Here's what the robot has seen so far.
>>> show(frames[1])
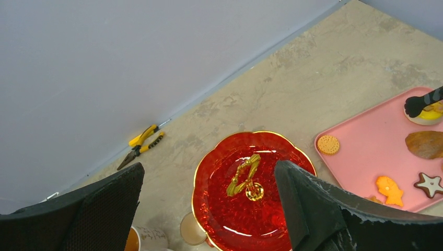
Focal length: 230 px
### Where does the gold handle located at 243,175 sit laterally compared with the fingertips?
right 3.3 cm

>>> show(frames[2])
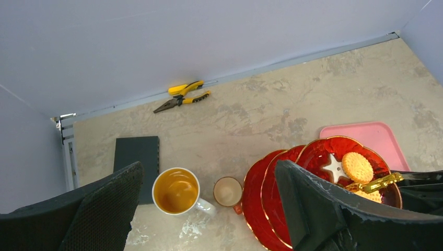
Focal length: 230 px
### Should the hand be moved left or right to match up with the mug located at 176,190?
left

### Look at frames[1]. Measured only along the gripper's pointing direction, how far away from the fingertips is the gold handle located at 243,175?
7.4 cm

